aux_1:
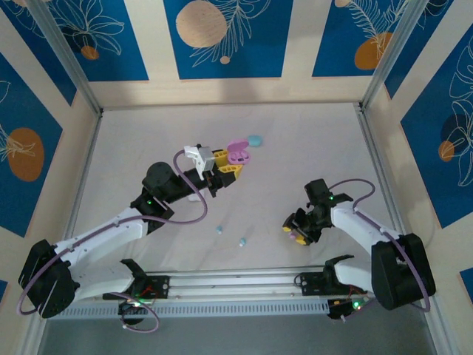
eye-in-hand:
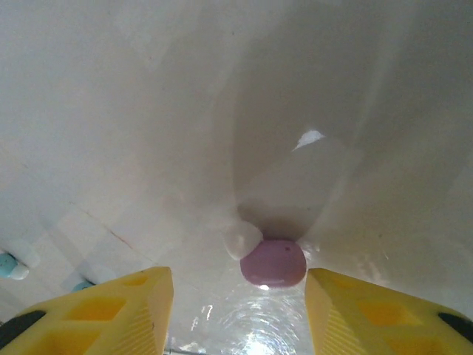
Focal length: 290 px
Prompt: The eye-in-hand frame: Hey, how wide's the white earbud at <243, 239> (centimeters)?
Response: 1.2 cm

